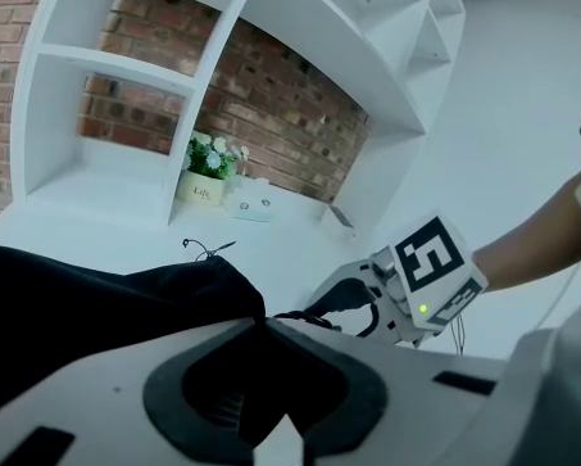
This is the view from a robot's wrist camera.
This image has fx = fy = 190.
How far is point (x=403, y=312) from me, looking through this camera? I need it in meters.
0.173 meters
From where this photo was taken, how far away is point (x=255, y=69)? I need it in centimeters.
48.3 centimeters
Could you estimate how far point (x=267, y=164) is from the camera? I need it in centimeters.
70.2 centimeters
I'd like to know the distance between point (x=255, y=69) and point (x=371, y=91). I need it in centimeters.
37.4 centimeters
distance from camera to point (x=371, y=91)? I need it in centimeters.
52.8 centimeters
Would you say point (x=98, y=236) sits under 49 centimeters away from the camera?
yes
